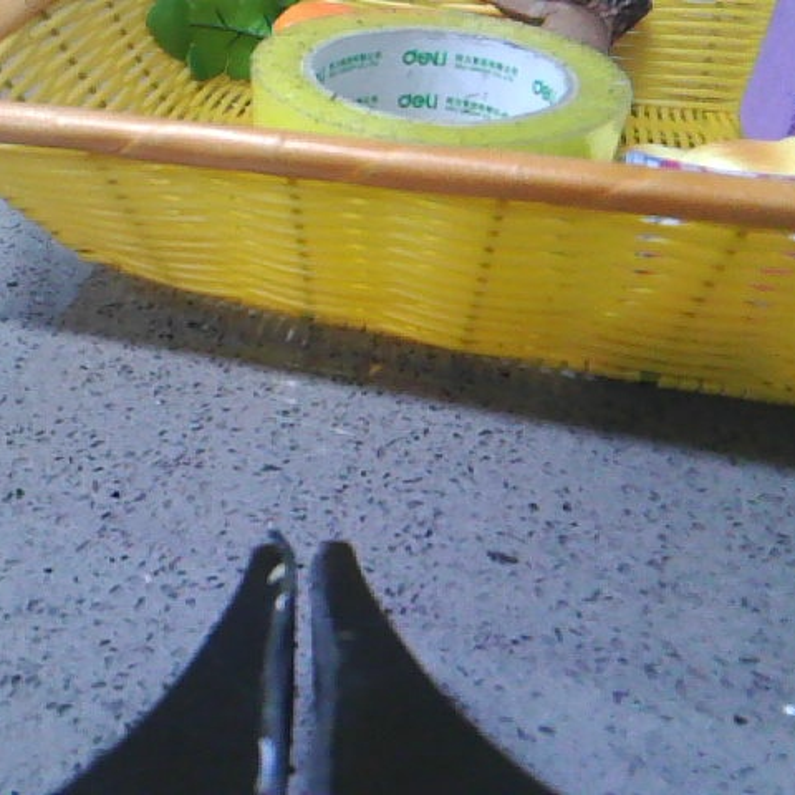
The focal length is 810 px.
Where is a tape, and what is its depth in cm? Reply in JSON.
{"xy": [443, 85], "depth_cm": 28.7}
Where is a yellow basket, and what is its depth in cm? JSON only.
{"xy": [307, 249], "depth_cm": 20.1}
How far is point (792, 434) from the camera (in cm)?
20.9
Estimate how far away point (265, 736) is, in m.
0.070
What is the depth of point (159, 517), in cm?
18.1
